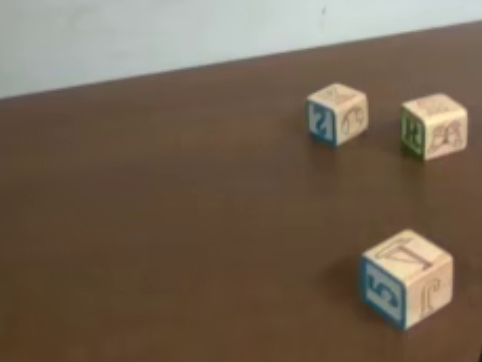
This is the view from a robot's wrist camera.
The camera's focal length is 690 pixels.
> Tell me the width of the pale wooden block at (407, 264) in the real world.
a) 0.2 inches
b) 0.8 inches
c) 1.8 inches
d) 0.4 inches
c) 1.8 inches
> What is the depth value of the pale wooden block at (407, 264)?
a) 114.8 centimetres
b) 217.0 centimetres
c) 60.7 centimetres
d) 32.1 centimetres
d) 32.1 centimetres
